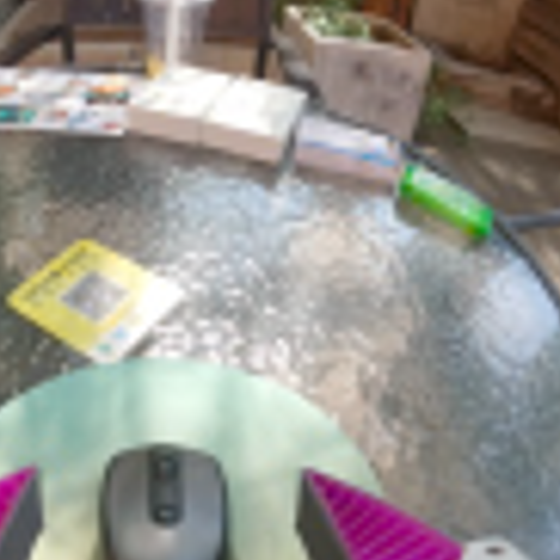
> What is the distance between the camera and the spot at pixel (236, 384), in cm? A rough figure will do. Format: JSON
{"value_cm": 30}
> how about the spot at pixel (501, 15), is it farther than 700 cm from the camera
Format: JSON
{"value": false}
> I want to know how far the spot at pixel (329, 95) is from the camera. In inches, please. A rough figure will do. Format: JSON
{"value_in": 67}
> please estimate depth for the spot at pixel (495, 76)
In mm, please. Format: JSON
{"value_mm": 2933}
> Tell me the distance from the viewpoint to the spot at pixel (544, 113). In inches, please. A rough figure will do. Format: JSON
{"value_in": 119}
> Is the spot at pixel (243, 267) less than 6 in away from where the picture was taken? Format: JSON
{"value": false}
